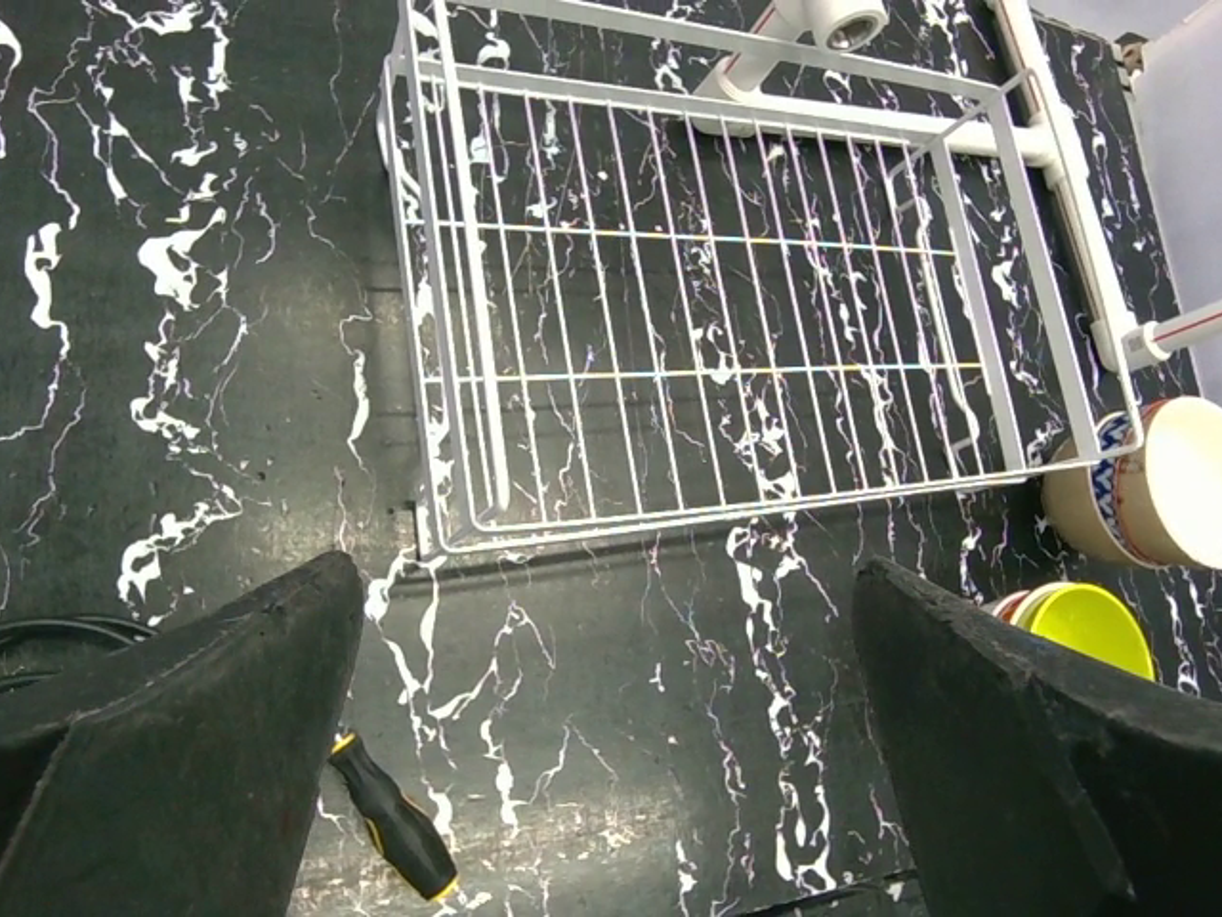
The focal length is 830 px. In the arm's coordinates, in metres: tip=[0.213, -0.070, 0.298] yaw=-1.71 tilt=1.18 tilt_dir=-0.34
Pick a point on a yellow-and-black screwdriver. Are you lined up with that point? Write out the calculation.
Yellow-and-black screwdriver: pixel (403, 831)
Where the gripper would land if it went straight down: (350, 639)
Offset right in the picture ≈ 0.025 m
Offset up in the picture ≈ -0.085 m
Picture right, in the arm's axes = (cos(yaw), sin(yaw)) = (cos(-1.71), sin(-1.71)) = (-0.139, -0.990)
Picture up, in the arm's axes = (-sin(yaw), cos(yaw)) = (0.990, -0.139)
Move = offset right × picture right + offset up × picture up = 0.025 × (-0.139, -0.990) + (-0.085) × (0.990, -0.139) = (-0.088, -0.013) m
Goal = tip + move = (0.213, -0.070) + (-0.088, -0.013) = (0.125, -0.083) m
Length of the move = √((-0.088)² + (-0.013)²) = 0.089 m
Lined up (within 0.02 m)? 0.089 ≥ 0.02, so no
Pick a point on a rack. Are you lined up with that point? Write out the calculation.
Rack: pixel (707, 325)
Where the gripper would land if it went straight down: (350, 639)
Offset right in the picture ≈ 0.207 m
Offset up in the picture ≈ 0.203 m
Picture right, in the arm's axes = (cos(yaw), sin(yaw)) = (cos(-1.71), sin(-1.71)) = (-0.139, -0.990)
Picture up, in the arm's axes = (-sin(yaw), cos(yaw)) = (0.990, -0.139)
Move = offset right × picture right + offset up × picture up = 0.207 × (-0.139, -0.990) + 0.203 × (0.990, -0.139) = (0.172, -0.233) m
Goal = tip + move = (0.213, -0.070) + (0.172, -0.233) = (0.385, -0.303) m
Length of the move = √(0.172² + (-0.233)²) = 0.290 m
Lined up (within 0.02 m)? 0.290 ≥ 0.02, so no
